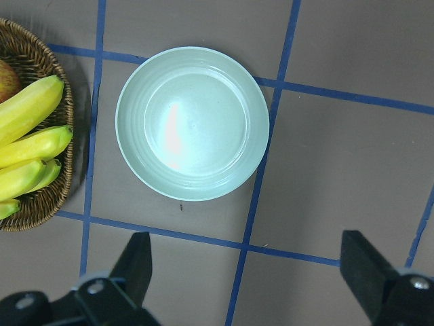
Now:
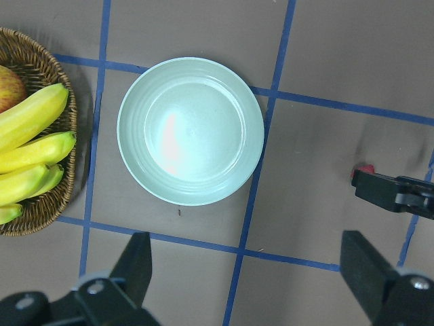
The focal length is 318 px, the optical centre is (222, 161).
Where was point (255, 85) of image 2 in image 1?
[260, 76]
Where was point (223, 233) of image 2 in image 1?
[226, 228]
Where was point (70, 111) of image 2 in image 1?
[66, 104]
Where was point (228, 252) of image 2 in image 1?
[231, 247]
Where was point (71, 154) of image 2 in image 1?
[68, 148]
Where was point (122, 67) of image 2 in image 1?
[120, 57]
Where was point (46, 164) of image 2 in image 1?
[42, 159]
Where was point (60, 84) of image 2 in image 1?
[55, 76]
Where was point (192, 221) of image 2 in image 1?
[194, 217]
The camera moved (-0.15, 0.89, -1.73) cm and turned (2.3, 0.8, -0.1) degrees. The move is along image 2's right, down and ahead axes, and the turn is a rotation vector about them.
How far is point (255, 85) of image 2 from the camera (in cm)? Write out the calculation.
In image 1: (260, 76)
Lens distortion: small
Without the rotation = (260, 76) rotated by (-2.3, -0.8, 0.1) degrees = (255, 90)
Disparity in y = 90 − 85 = 5 px, too small to triangulate
Depth ≈ 43.1 cm
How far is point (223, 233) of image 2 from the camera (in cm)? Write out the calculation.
In image 1: (226, 228)
Lens distortion: small
Without the rotation = (226, 228) rotated by (-2.3, -0.8, 0.1) degrees = (221, 241)
Disparity in y = 241 − 233 = 8 px, too small to triangulate
Depth ≈ 47.6 cm
